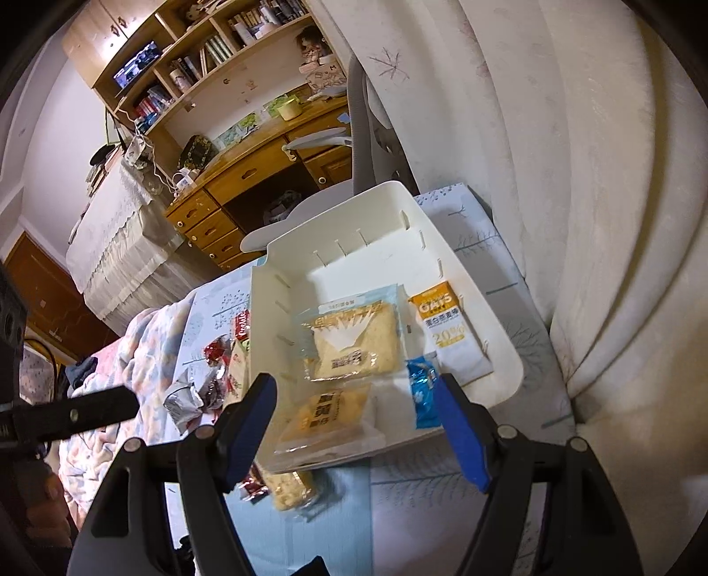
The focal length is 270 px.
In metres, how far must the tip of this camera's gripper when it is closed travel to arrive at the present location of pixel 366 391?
0.130

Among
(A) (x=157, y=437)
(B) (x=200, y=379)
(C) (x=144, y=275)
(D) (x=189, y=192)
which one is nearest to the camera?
(B) (x=200, y=379)

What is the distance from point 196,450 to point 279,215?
161.5cm

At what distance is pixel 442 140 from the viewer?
1.184ft

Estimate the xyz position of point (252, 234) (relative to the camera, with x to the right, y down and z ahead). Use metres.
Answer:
(-0.232, -0.158, 0.564)

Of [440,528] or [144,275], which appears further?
[144,275]

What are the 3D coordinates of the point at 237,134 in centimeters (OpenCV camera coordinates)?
(-73.7, -106.6, 133.4)

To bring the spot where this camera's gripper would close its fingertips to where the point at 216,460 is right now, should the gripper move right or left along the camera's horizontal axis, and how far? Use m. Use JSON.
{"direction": "left", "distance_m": 0.043}

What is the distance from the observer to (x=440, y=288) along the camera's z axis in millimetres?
311

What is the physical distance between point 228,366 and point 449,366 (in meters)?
0.326

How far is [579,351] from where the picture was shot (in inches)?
6.04

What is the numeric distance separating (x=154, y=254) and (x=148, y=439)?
1136mm

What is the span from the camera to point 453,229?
1.241ft

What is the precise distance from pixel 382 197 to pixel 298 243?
5.64 inches

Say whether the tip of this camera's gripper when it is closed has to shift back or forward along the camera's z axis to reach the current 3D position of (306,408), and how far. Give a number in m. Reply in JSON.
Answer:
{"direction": "forward", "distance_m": 0.132}

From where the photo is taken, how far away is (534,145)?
4.69 inches

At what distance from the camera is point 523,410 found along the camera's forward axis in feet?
0.721

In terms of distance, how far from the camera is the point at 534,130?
11.0cm

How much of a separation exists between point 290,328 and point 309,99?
1.296 m

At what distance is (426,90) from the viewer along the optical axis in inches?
11.24

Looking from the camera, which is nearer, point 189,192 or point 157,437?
point 157,437

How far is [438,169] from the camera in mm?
426

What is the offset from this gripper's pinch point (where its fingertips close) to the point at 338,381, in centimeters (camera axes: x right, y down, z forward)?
(-2.0, 5.0, 17.2)

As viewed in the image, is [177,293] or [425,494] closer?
[425,494]

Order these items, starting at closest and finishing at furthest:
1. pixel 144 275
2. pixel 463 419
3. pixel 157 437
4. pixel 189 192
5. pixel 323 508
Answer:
pixel 463 419 < pixel 323 508 < pixel 157 437 < pixel 189 192 < pixel 144 275

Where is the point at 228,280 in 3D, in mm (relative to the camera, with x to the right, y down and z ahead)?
(-285, -55, 561)

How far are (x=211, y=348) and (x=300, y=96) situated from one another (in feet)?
4.669
